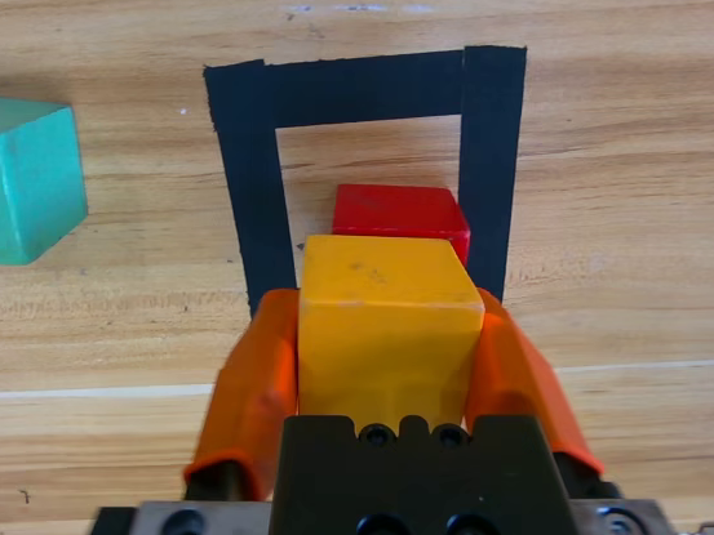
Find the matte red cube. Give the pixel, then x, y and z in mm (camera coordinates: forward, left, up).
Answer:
[400,226], at (149, -13, 12)

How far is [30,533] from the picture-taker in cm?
27.4

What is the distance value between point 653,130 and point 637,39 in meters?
0.031

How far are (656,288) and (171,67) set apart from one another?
0.196m

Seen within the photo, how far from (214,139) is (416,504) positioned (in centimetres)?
14.1

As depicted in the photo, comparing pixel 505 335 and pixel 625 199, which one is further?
pixel 625 199

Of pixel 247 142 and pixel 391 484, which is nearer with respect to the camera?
pixel 391 484

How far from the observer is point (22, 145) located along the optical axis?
14.2 centimetres

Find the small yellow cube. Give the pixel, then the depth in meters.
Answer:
(386, 326), 0.115 meters

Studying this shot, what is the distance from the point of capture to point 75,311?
20.5 cm

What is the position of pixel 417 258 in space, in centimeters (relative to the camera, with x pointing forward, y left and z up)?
(13.0, -1.6, 0.2)

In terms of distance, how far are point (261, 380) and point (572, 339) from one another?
154mm

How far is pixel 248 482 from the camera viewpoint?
89 millimetres

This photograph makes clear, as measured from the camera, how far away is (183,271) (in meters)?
0.196

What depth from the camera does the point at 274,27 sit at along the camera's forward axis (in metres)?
0.156

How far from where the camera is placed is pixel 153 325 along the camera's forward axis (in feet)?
0.685

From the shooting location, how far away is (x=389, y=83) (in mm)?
164

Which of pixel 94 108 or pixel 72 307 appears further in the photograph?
pixel 72 307

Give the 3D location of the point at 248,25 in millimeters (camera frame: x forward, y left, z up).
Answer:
(156, 33, 75)
